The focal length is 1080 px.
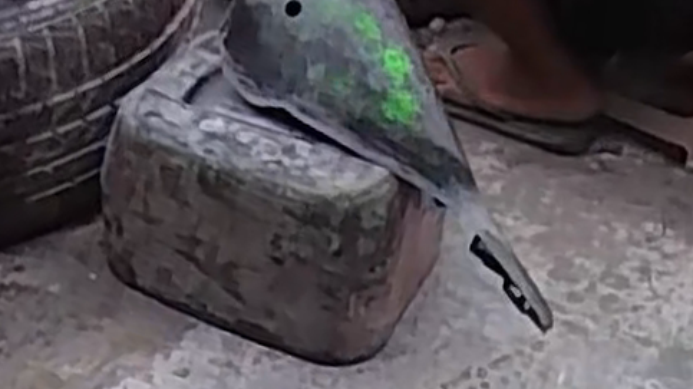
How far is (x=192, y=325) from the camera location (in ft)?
3.532

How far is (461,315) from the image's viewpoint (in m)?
1.129

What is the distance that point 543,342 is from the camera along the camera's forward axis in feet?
3.581

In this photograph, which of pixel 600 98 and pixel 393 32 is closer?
pixel 393 32

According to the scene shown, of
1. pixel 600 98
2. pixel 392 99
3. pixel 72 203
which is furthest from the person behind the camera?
pixel 600 98

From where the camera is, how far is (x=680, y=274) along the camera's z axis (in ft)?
3.967

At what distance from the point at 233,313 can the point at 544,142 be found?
0.541 metres

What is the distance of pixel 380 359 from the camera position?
1.050 metres

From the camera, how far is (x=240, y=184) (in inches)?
37.98

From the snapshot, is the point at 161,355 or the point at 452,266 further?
the point at 452,266

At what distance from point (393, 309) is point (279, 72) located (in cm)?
25.6

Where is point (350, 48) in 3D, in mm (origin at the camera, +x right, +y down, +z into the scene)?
(4, -135, 993)

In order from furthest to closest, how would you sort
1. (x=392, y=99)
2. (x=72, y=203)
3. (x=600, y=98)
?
1. (x=600, y=98)
2. (x=72, y=203)
3. (x=392, y=99)

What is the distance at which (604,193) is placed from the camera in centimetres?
132.5

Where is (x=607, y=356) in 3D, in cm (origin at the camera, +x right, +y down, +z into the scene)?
(26.3, 16.3, 109.3)

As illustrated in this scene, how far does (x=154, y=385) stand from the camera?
1010 millimetres

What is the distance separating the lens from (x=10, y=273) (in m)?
1.112

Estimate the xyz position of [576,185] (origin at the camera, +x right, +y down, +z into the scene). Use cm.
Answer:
(28.3, -1.0, 134.0)

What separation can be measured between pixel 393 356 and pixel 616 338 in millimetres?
240

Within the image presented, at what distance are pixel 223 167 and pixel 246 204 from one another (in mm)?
40

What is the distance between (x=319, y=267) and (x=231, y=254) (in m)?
0.093

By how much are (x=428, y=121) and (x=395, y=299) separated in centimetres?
18.3
